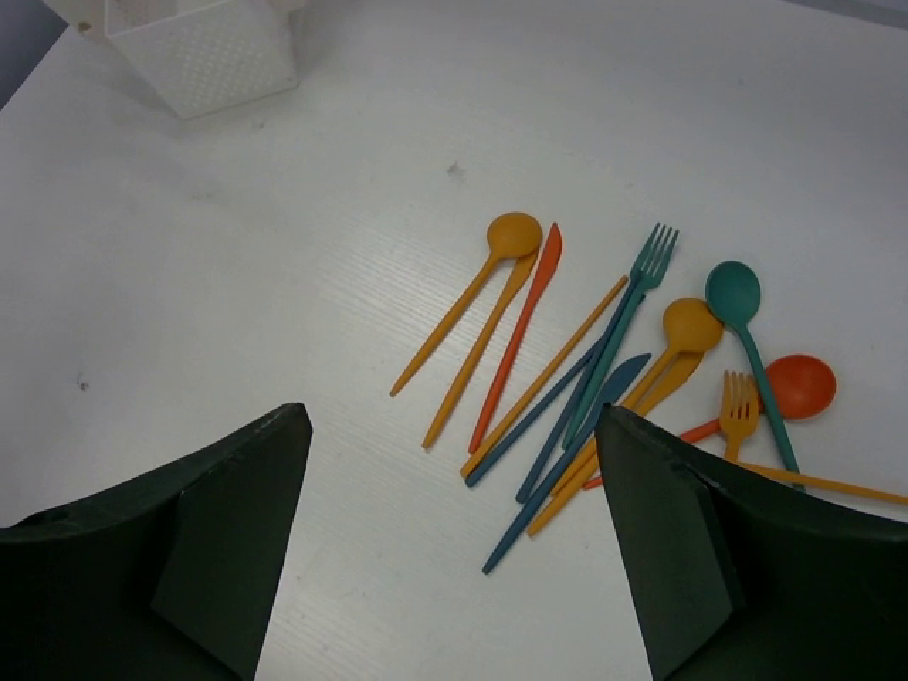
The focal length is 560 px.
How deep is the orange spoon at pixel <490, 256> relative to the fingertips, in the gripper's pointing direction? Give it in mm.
248 millimetres

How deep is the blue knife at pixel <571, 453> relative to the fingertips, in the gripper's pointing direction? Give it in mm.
108 millimetres

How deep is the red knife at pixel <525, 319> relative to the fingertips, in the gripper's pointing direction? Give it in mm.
200 millimetres

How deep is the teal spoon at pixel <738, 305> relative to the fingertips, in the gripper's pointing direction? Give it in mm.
189 millimetres

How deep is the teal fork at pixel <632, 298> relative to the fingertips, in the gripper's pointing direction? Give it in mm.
203 millimetres

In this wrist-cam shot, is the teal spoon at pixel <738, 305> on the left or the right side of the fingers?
right

